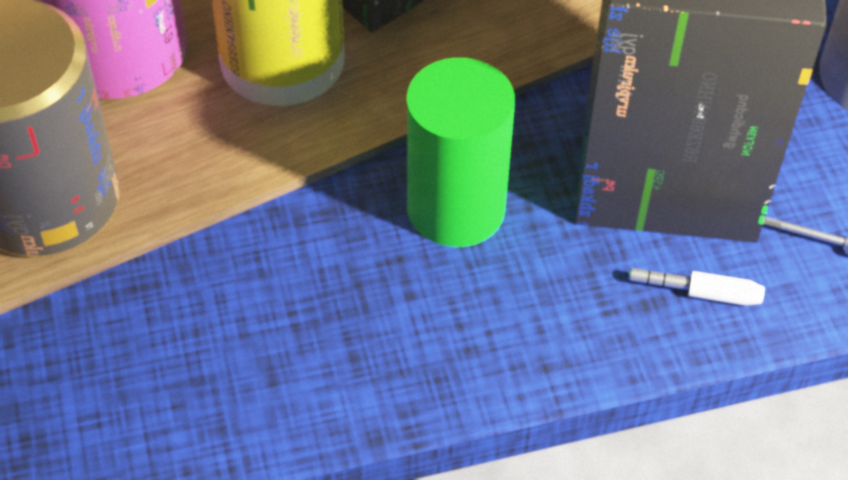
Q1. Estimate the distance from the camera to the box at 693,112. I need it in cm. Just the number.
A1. 70.0

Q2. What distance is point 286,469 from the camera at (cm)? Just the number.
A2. 69.7

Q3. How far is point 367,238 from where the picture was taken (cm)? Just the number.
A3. 77.3

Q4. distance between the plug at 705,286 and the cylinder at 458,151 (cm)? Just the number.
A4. 14.0

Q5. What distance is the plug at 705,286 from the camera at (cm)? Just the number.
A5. 74.4

